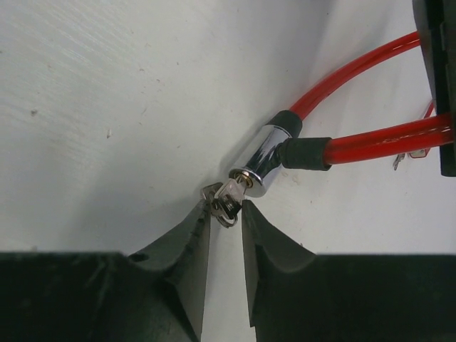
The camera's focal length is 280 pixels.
[request] Compute the distance along the gripper's forward axis from the finger tips to the point at x=231, y=192.
[reply] Approx. 0.2 inches
[request] How far should you strafe to line up with the point at x=231, y=192?
[reply] Right 0.1 inches
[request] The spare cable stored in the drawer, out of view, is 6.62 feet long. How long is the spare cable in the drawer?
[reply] The spare cable in the drawer is 6.62 feet long.
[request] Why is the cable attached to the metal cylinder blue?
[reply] The cable isn't blue; it is red.
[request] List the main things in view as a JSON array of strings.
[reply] ["red cable", "chrome lock barrel with black ends", "small metal piece at the gripper tips", "black gripper fingers", "black bar at the right edge", "pale surface"]
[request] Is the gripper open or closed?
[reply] The gripper is closed, with its tips around a small metal piece.
[request] What advance is still needed to bring the fingertips level with the chrome lock barrel at x=262, y=165?
[reply] Approx. 0.8 inches
